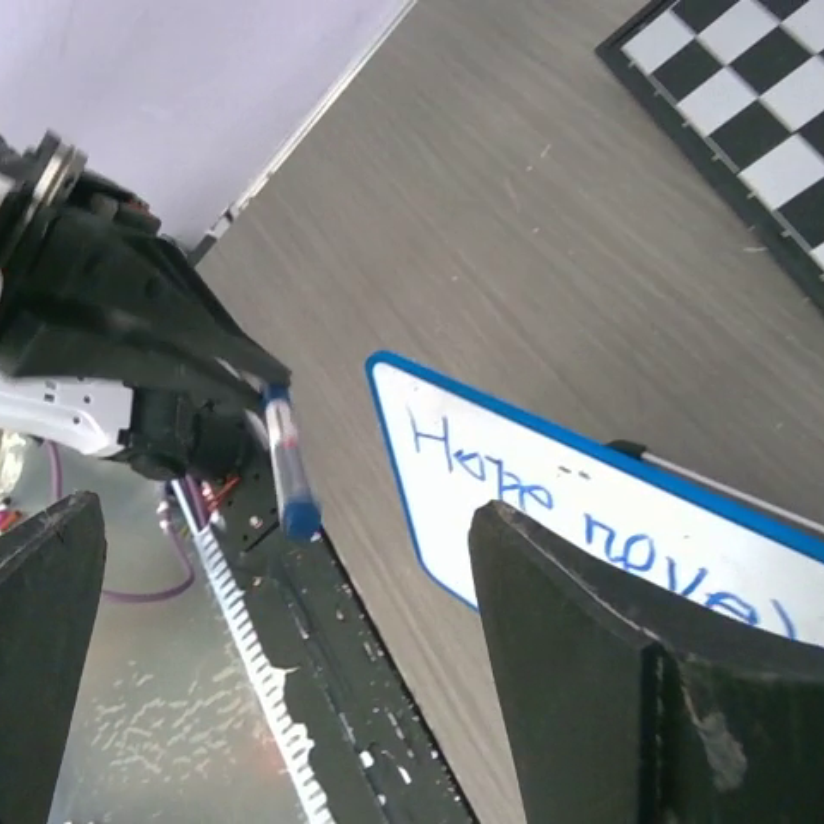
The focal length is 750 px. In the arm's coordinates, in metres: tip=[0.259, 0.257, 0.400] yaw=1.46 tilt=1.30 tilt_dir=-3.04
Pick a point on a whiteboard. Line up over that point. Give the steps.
Whiteboard: pixel (474, 454)
Where the gripper would land: (694, 630)
Error right in the picture ≈ -0.063 m
Error up in the picture ≈ 0.084 m
Picture right, in the arm's axes = (cos(yaw), sin(yaw)) = (cos(1.46), sin(1.46)) = (0.111, 0.994)
Picture up, in the arm's axes = (-sin(yaw), cos(yaw)) = (-0.994, 0.111)
Move = error right × picture right + error up × picture up = -0.063 × (0.111, 0.994) + 0.084 × (-0.994, 0.111) = (-0.090, -0.053) m
Goal = tip + move = (0.259, 0.257) + (-0.090, -0.053) = (0.169, 0.204) m
Distance to move = √((-0.090)² + (-0.053)²) = 0.104 m
Lined up before moving (within 0.02 m)? 0.104 ≥ 0.02, so no
